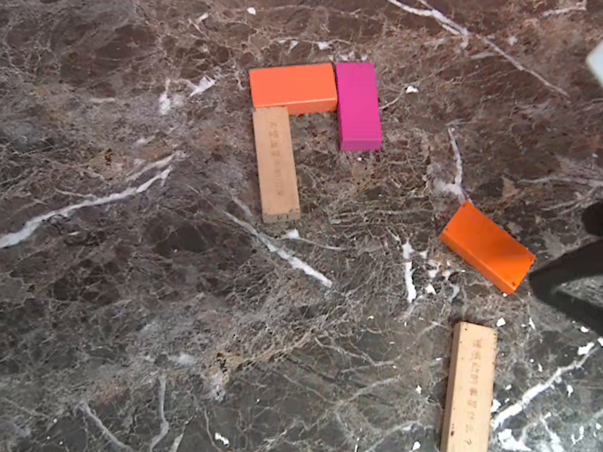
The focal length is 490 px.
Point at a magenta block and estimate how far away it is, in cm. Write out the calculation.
Pixel: (357, 107)
Edges: (355, 63), (362, 151)
Size in the image = √((362 − 355)² + (151 − 63)²) = 88 px
Real size ≈ 6.3 cm
Distance from the camera = focal length × real size ÷ size in the image = 490 × 6.3 ÷ 88 = 35.1 cm
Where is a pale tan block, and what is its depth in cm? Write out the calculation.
Pixel: (276, 161)
Edges: (270, 107), (282, 216)
Size in the image = √((282 − 270)² + (216 − 107)²) = 110 px
Real size ≈ 7.5 cm
Distance from the camera = focal length × real size ÷ size in the image = 490 × 7.5 ÷ 110 = 33.4 cm
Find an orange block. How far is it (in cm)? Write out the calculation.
Pixel: (292, 87)
Edges: (252, 94), (336, 86)
Size in the image = √((336 − 252)² + (94 − 86)²) = 84 px
Real size ≈ 5.9 cm
Distance from the camera = focal length × real size ÷ size in the image = 490 × 5.9 ÷ 84 = 34.4 cm
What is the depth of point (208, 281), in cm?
31.2
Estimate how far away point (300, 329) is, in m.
0.311
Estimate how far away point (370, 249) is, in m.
0.332
